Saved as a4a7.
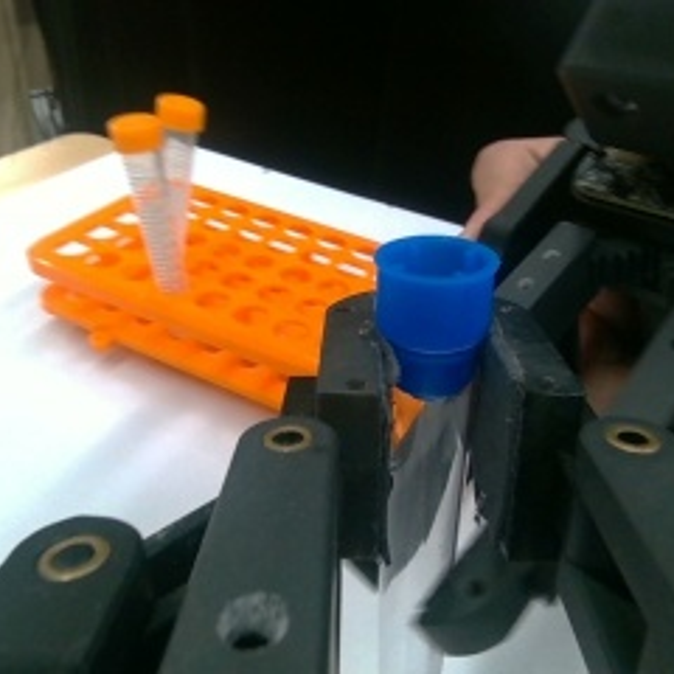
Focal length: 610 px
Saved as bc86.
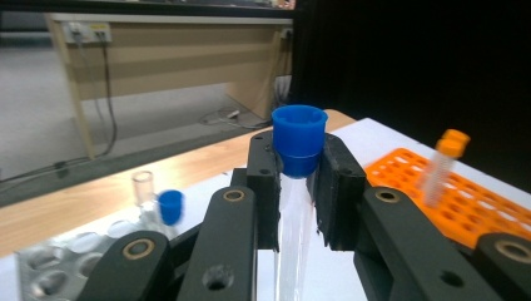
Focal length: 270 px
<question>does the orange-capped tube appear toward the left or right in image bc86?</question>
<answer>right</answer>
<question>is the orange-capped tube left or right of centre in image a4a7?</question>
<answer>left</answer>
